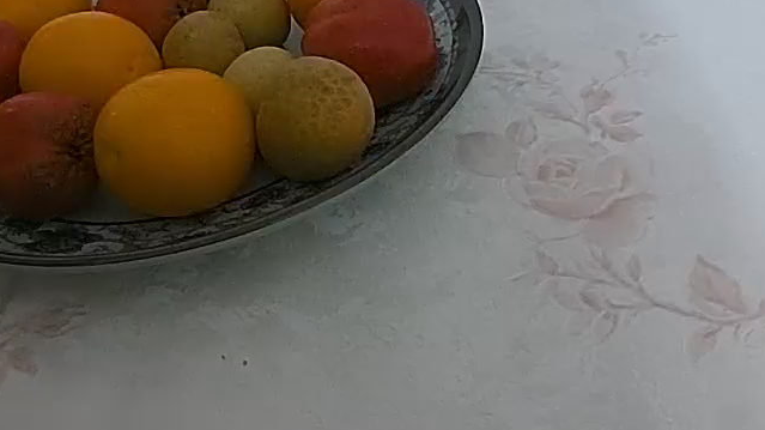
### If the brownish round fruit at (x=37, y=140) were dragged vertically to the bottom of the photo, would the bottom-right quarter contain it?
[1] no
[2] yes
1

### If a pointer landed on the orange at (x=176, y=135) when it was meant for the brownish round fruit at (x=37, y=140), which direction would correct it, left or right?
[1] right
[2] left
2

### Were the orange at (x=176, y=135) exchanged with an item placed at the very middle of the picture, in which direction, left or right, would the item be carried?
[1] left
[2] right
1

